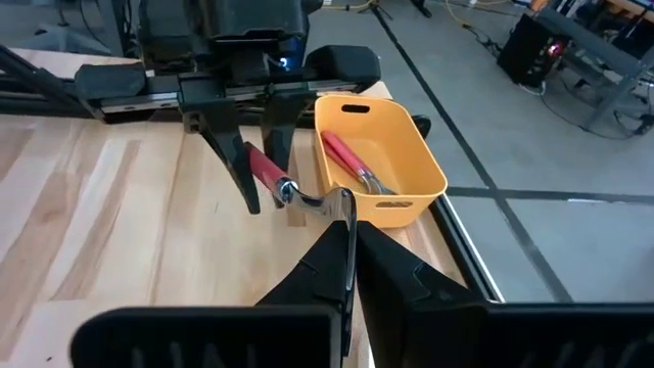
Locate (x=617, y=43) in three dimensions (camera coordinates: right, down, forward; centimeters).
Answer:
(236.1, -110.6, 264.4)

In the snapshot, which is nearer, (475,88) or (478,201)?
(478,201)

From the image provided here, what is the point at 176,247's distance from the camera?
36.3cm

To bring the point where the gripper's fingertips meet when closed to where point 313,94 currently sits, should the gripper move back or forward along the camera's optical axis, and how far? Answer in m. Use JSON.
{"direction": "forward", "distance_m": 0.112}

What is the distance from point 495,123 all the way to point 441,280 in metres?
2.744

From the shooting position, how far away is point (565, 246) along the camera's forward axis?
1.680 m

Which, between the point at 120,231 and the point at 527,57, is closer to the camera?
the point at 120,231

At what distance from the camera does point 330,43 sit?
2.920 m

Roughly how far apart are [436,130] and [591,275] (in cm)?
116.5

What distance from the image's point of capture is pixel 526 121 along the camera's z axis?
8.464 ft

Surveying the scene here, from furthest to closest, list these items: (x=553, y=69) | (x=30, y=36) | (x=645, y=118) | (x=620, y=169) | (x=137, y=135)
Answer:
(x=553, y=69)
(x=645, y=118)
(x=620, y=169)
(x=30, y=36)
(x=137, y=135)

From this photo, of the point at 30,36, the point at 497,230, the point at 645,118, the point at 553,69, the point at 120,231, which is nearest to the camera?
the point at 120,231

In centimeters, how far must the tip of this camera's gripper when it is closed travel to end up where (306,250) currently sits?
29.3

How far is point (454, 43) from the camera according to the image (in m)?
3.537

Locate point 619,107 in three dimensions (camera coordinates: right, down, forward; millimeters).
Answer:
(2467, -610, 2741)

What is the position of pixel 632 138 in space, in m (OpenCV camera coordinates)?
(2.509, -0.345, 2.677)

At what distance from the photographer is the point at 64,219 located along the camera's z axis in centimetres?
36.1

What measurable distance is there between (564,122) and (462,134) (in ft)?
3.648

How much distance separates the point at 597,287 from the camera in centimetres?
152.8

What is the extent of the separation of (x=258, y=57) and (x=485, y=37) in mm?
4288

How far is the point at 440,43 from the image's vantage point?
3467 mm

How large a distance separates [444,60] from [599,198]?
5.817 ft

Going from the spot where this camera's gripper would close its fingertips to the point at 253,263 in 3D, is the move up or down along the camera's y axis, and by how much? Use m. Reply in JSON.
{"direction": "down", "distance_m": 0.073}

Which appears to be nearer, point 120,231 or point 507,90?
point 120,231

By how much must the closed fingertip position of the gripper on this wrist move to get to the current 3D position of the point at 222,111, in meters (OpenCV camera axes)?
(-0.073, -0.060, 0.091)

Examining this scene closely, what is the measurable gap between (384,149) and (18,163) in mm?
496

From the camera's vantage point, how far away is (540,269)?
1.544 meters
